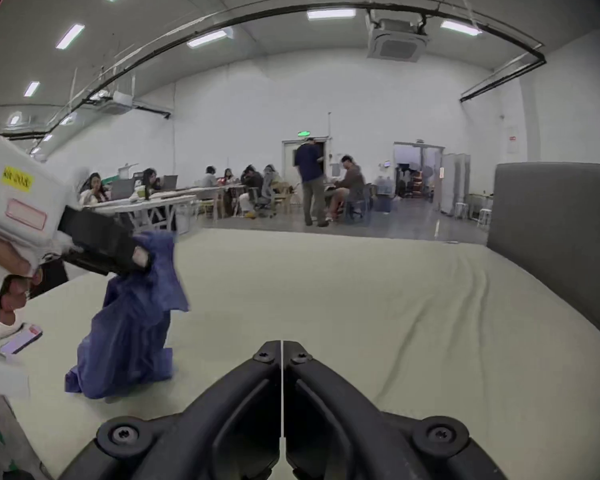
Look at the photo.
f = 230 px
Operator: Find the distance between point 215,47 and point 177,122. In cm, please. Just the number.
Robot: 333
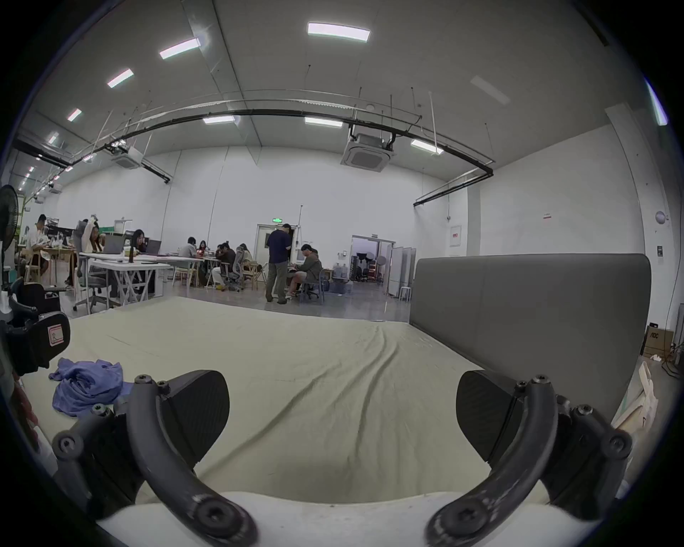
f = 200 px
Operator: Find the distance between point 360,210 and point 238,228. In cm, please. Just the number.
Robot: 462
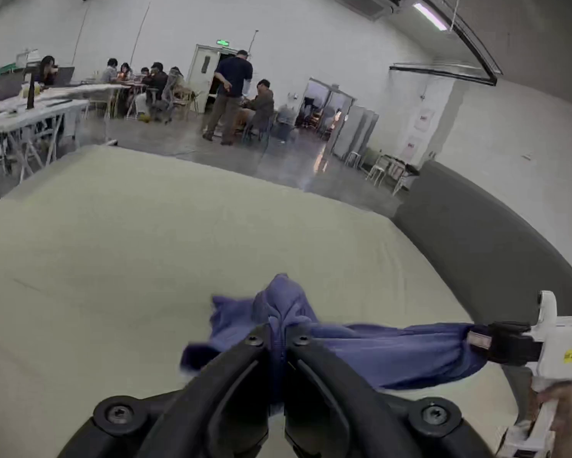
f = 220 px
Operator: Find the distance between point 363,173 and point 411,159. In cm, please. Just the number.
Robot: 236
